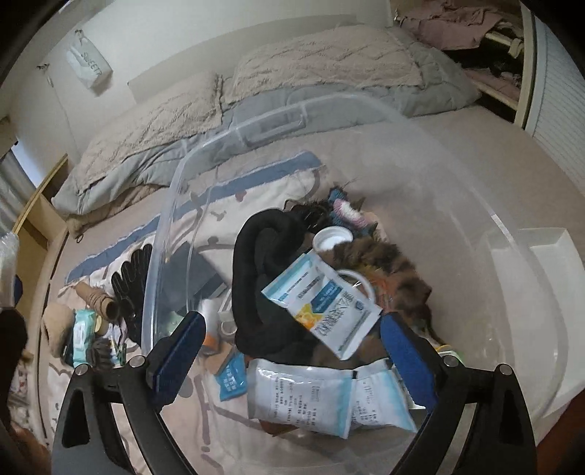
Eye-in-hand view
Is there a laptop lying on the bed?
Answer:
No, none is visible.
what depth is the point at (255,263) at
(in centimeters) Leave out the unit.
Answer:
26.8
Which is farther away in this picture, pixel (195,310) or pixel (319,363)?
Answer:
pixel (195,310)
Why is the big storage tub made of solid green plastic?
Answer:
It isn't green; it's clear.
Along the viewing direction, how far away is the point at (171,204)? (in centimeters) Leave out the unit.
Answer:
20.5
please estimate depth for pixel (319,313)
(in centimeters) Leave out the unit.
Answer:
18.9
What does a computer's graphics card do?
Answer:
It processes and renders the images that are shown on the screen.
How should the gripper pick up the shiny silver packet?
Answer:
Pinch it gently by an edge so the packet doesn't tear or burst.
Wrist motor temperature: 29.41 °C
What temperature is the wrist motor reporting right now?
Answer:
The wrist motor is reporting 29.41 °C.
